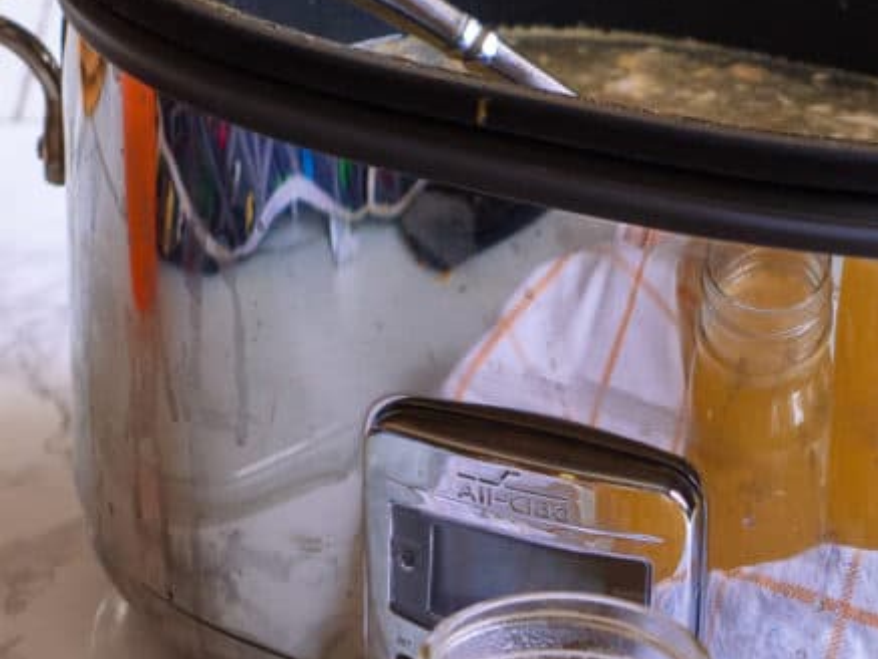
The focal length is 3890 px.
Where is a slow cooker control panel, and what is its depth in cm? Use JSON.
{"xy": [513, 527], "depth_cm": 104.7}
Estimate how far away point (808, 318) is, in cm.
98.3
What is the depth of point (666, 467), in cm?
101.7
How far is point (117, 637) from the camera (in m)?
1.185
